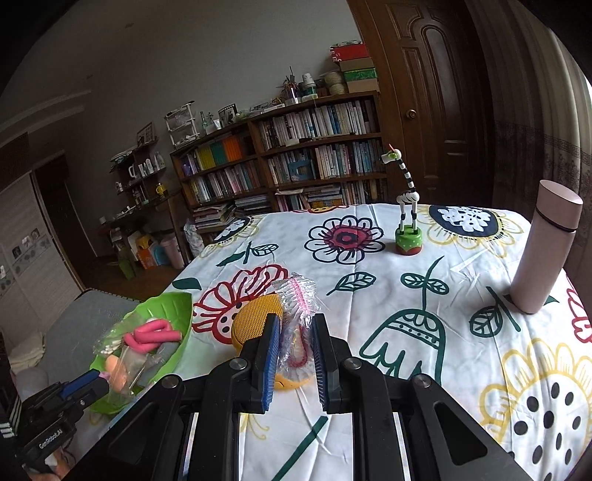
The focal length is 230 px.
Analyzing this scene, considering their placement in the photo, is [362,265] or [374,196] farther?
[374,196]

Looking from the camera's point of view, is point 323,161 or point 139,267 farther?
point 139,267

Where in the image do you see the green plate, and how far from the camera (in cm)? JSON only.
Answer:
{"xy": [181, 315], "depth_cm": 32.4}

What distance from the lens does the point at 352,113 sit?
112.3 cm

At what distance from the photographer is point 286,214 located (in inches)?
22.46

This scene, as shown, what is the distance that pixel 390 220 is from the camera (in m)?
0.418

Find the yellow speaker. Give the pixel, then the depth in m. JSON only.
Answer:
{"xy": [255, 318], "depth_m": 0.190}

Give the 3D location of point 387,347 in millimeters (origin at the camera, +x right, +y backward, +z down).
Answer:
(96, -218, 93)

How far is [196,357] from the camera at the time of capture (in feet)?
0.865

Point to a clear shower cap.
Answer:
[298,300]

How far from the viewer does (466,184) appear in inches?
47.76

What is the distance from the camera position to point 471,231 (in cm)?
32.7

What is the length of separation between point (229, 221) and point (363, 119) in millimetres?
1239

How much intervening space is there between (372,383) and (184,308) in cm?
33.0

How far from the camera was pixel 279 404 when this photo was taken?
19.5 cm

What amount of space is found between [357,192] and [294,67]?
97.7 cm

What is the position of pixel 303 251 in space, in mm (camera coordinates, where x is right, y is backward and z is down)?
(10, -405, -17)

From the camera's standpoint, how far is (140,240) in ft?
7.361

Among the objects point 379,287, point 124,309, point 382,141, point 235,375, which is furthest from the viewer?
point 382,141

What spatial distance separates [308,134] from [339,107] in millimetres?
270
